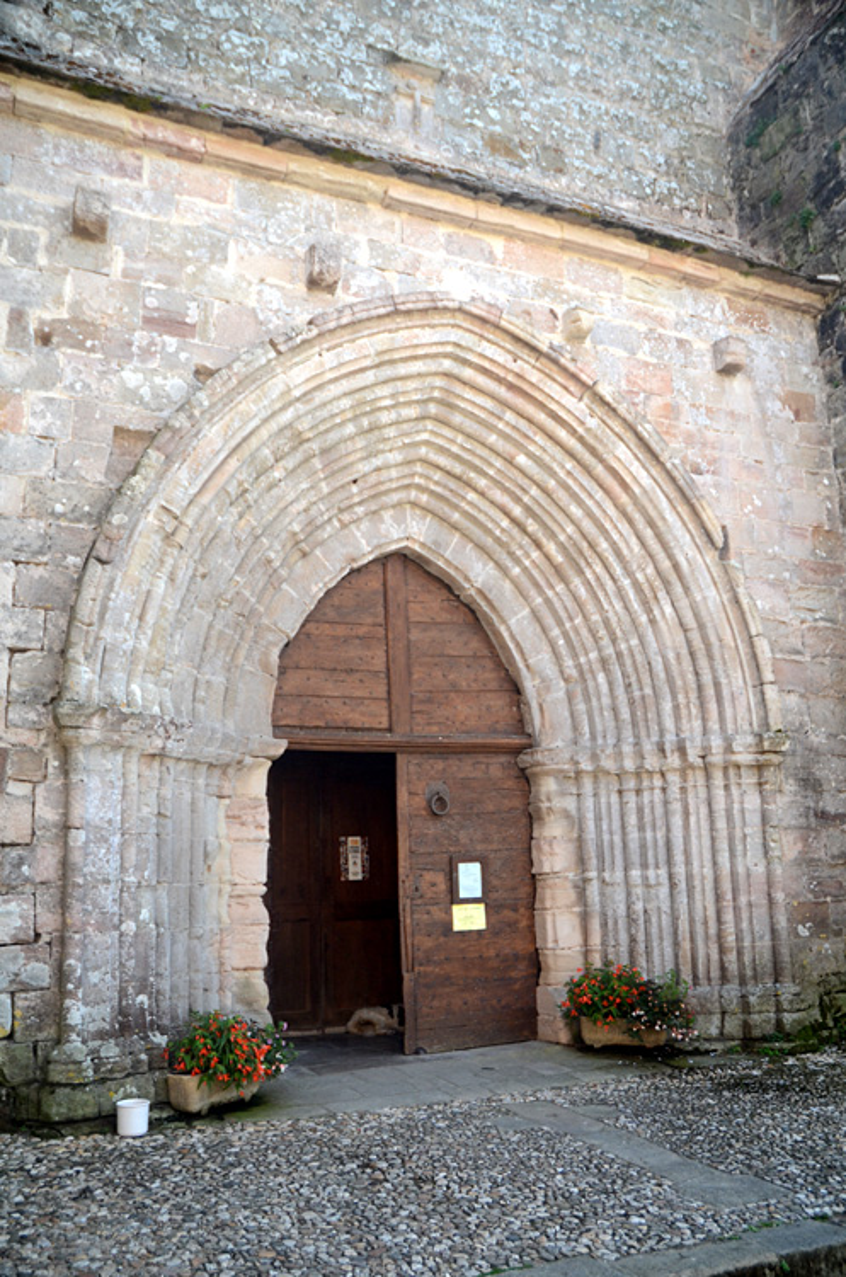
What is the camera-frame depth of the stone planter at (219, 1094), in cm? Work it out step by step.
Edges: (165, 1080), (259, 1090)
Real span across the line of sight ≈ 39.7 cm
Apparent span = sqrt((259 - 165)^2 + (1090 - 1080)^2) = 95 px
Focal length ≈ 1040 px
Depth = focal length * real span / apparent span = 1040 * 39.7 / 95 = 434.6 cm
